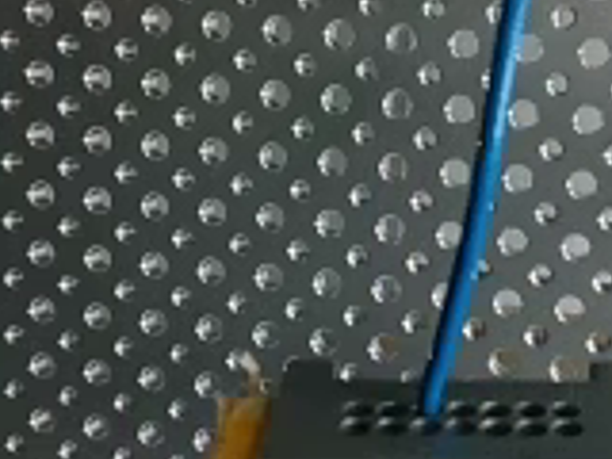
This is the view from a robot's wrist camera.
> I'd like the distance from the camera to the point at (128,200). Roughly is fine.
The estimated depth of the point at (128,200) from the camera is 39 cm.
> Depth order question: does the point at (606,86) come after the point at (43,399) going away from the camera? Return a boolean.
false
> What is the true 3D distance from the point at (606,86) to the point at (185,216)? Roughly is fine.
From the point at (606,86) to the point at (185,216) it is 14 cm.
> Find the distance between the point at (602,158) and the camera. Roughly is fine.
The camera is separated from the point at (602,158) by 35 cm.
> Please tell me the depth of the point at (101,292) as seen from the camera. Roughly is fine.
The depth at the point at (101,292) is 40 cm.
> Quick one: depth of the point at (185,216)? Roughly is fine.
In this image, the depth of the point at (185,216) is roughly 39 cm.
